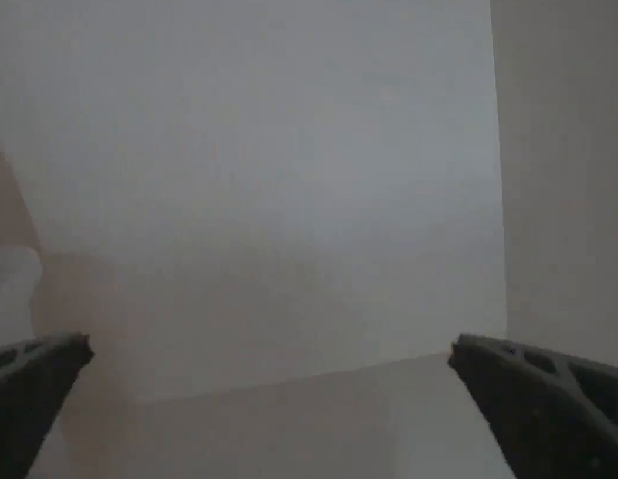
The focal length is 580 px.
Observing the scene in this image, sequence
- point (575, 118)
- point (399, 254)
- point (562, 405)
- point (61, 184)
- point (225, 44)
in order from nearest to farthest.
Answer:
1. point (562, 405)
2. point (575, 118)
3. point (225, 44)
4. point (61, 184)
5. point (399, 254)

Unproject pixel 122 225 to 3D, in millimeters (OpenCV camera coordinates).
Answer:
(-165, -10, 497)

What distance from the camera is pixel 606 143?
1.090 ft

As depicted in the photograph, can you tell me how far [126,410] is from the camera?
1.866 ft

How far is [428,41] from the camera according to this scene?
455 millimetres

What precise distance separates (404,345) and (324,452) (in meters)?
0.141

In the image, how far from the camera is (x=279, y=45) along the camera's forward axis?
447mm

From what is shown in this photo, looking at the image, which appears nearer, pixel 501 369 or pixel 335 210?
pixel 501 369

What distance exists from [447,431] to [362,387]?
0.095 m

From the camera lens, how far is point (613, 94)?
312 millimetres

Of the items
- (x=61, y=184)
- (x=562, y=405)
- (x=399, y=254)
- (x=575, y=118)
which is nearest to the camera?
(x=562, y=405)

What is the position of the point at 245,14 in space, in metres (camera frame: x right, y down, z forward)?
(-0.049, -0.177, 0.434)

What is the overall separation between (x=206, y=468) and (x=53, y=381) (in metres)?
0.423

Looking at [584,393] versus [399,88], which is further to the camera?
[399,88]

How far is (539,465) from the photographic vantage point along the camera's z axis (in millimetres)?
88

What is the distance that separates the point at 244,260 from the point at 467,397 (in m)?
0.233

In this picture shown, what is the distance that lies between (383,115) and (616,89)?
0.667ft

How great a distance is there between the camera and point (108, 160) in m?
0.473

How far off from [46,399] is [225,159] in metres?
0.400

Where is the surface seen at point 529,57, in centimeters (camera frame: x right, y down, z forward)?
(16.2, -13.1, 40.3)

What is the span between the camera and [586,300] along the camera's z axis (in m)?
0.399

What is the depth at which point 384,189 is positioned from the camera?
0.505 metres

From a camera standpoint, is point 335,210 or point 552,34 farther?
point 335,210
